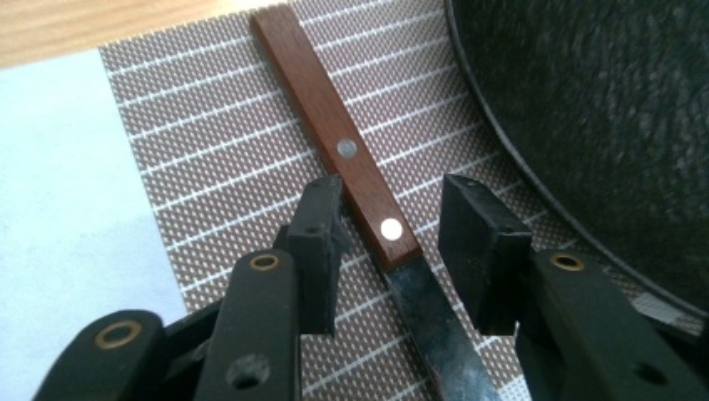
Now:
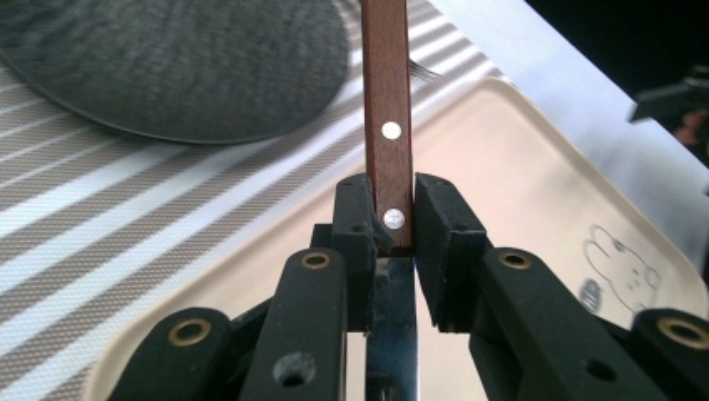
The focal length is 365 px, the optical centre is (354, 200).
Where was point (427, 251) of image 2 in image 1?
on the gripper
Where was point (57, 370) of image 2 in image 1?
out of view
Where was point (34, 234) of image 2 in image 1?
out of view
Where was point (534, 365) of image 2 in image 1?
on the gripper
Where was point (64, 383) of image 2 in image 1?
out of view
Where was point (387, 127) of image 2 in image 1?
moved
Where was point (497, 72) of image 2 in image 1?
out of view
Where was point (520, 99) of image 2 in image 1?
out of view
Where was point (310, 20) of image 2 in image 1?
out of view
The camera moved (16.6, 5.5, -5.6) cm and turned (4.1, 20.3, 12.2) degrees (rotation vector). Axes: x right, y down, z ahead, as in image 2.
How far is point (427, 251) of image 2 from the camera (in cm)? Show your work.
Match in image 1: it moves with the camera, so can't triangulate
Estimated depth ≈ 8.7 cm
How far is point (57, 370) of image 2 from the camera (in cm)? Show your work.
Match in image 1: out of view, so can't triangulate
Estimated depth ≈ 14.3 cm
